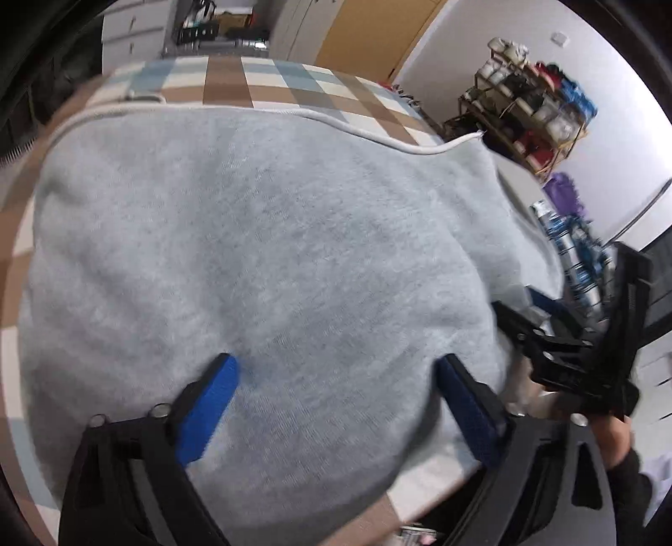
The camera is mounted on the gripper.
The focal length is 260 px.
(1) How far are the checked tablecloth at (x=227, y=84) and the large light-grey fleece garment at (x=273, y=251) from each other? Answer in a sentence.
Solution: Between the checked tablecloth at (x=227, y=84) and the large light-grey fleece garment at (x=273, y=251), the distance is 296 mm.
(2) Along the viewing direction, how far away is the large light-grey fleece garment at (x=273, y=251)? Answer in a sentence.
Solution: From the lens, the large light-grey fleece garment at (x=273, y=251) is about 109 mm away.
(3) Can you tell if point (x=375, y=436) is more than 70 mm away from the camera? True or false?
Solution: true
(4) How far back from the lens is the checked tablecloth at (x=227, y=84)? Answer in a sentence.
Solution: Measured from the camera, the checked tablecloth at (x=227, y=84) is 231 mm away.
